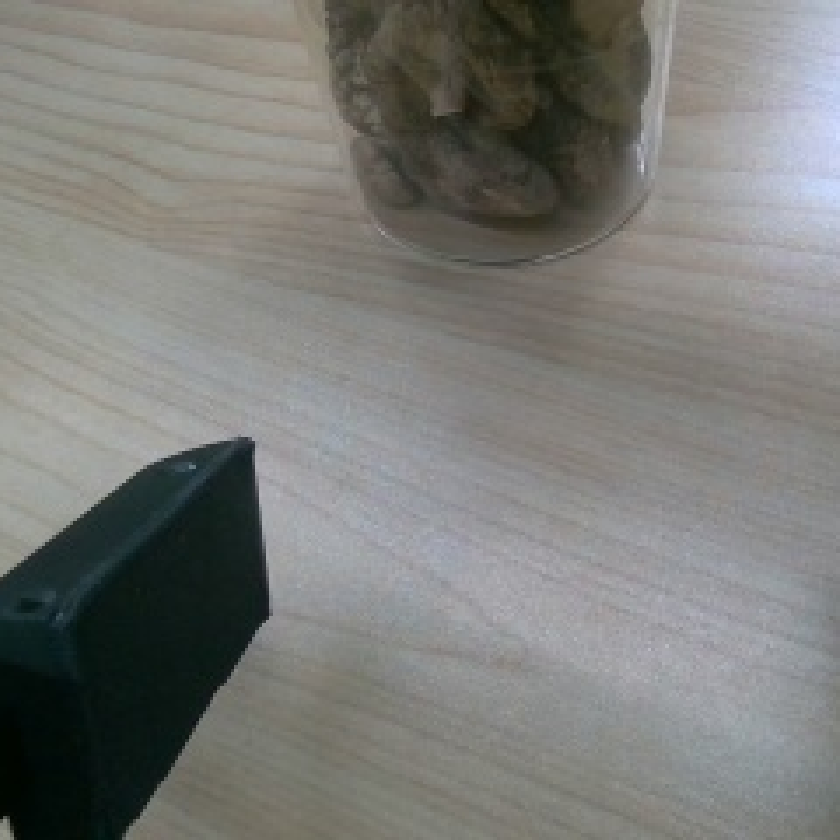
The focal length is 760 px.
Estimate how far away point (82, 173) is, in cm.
16.6
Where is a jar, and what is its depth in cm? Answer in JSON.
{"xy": [495, 96], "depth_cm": 11.8}
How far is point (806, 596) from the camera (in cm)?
11.0
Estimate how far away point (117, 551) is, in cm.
6.4
